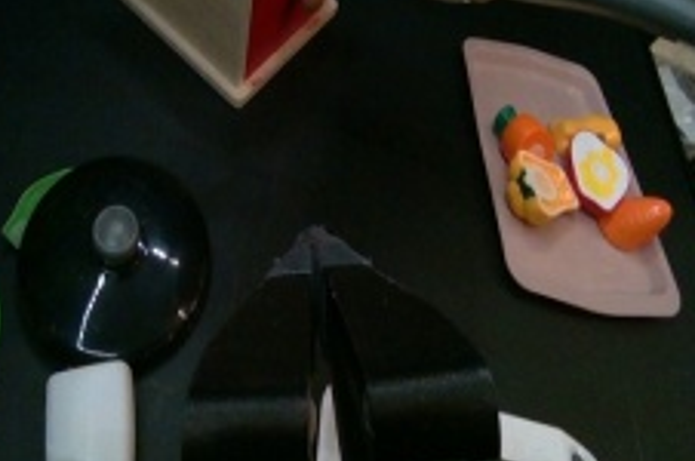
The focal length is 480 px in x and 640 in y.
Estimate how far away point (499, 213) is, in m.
0.39
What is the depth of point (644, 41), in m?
0.57
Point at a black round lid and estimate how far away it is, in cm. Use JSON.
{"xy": [115, 259], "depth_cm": 27.9}
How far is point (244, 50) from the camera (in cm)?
37.4
